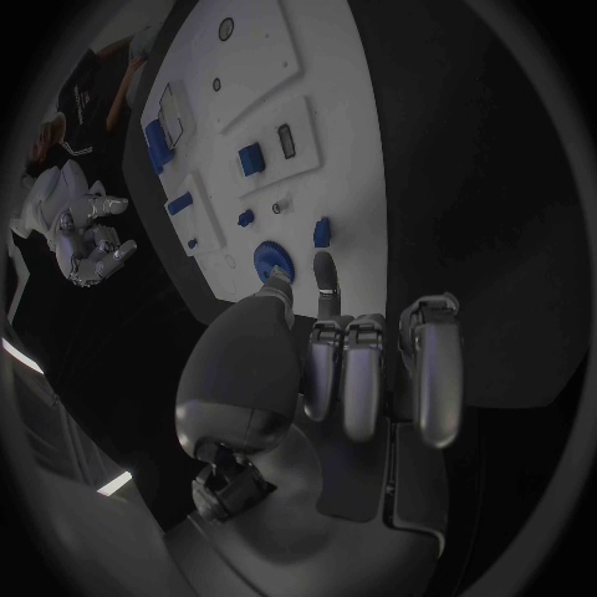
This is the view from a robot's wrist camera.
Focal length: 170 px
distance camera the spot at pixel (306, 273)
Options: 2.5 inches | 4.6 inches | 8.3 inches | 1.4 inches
8.3 inches
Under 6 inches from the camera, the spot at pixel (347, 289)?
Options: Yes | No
No
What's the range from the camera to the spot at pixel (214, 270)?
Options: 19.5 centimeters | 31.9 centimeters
31.9 centimeters
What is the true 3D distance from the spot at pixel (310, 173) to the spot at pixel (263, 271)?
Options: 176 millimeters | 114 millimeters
114 millimeters
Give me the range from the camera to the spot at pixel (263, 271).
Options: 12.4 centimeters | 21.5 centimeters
21.5 centimeters
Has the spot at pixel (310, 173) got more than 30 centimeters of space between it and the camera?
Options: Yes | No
No
